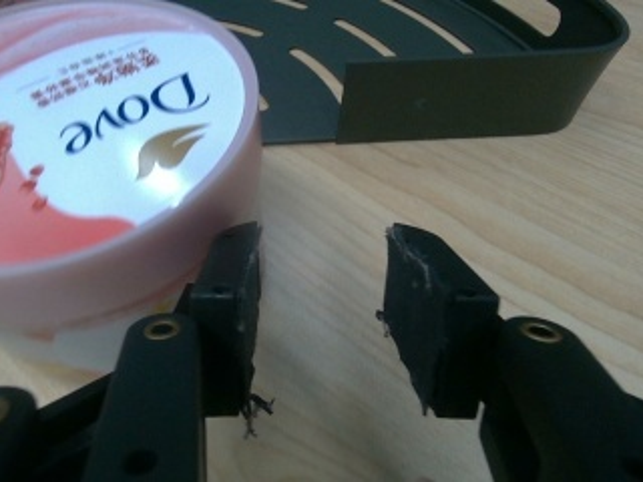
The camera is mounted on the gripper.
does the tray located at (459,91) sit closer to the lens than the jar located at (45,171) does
No
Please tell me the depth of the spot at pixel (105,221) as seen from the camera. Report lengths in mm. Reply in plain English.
Measured from the camera, the spot at pixel (105,221) is 81 millimeters away.
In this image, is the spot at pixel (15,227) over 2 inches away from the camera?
Yes
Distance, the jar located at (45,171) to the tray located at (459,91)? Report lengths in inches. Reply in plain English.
The tray located at (459,91) lies at a distance from the jar located at (45,171) of about 6.0 inches.
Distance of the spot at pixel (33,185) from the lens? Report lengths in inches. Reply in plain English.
The camera sees the spot at pixel (33,185) at a depth of 3.3 inches.
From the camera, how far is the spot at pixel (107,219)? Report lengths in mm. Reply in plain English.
The distance from the camera to the spot at pixel (107,219) is 81 millimeters.
